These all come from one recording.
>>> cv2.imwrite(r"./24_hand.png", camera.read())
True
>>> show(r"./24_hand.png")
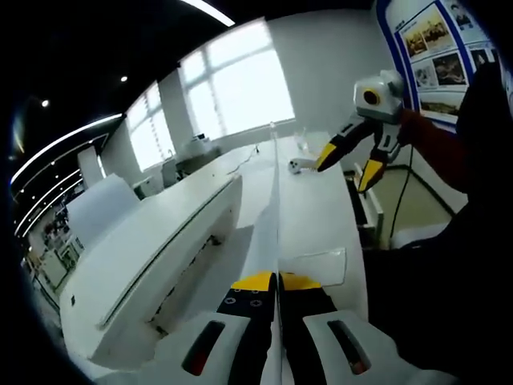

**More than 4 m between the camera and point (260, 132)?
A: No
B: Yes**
A

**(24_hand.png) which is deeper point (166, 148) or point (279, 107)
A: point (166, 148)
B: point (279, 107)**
A

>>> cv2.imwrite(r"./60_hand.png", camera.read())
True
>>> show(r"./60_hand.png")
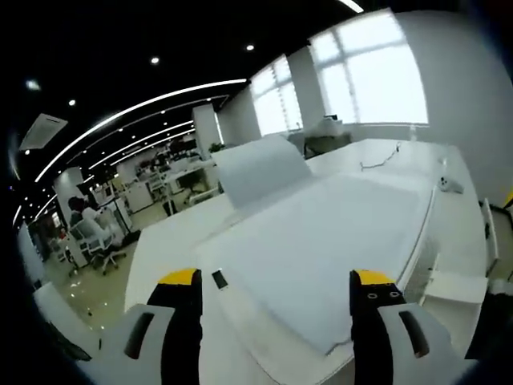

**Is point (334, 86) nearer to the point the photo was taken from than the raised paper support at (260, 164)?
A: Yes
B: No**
B

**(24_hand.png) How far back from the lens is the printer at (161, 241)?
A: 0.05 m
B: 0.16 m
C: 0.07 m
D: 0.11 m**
B

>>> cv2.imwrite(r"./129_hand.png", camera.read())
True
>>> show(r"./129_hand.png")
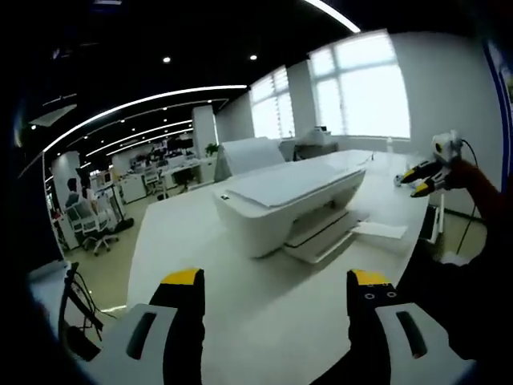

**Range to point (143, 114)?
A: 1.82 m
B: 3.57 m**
B

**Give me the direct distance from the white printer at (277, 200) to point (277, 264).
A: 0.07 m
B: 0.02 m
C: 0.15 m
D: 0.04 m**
C

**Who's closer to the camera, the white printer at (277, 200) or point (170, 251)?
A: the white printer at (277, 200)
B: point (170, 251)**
A

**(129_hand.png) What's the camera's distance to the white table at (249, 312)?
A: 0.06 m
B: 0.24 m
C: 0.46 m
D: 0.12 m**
B

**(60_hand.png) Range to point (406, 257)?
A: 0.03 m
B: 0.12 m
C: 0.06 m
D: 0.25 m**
B

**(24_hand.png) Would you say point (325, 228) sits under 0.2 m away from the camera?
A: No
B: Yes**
A

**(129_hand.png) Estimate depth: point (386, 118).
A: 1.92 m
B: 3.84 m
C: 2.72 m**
A

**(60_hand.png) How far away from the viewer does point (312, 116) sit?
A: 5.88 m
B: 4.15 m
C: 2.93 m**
C

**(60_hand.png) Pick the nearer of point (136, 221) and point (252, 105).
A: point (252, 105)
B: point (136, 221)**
B

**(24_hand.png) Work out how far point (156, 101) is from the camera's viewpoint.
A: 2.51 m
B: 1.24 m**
A

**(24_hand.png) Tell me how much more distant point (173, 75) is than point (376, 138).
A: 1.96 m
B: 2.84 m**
A

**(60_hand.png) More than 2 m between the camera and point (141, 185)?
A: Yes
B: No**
A

